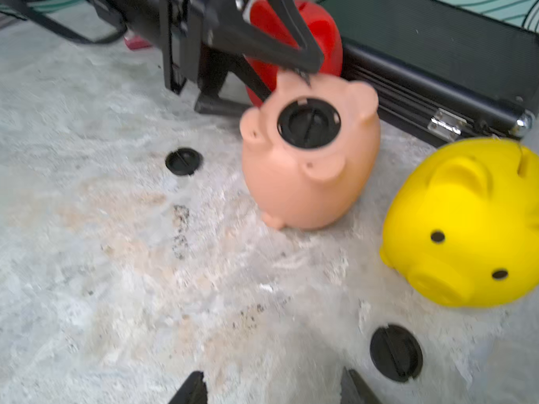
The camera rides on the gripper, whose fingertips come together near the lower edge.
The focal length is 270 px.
the loose black plug fingertip range:
14.0 cm.
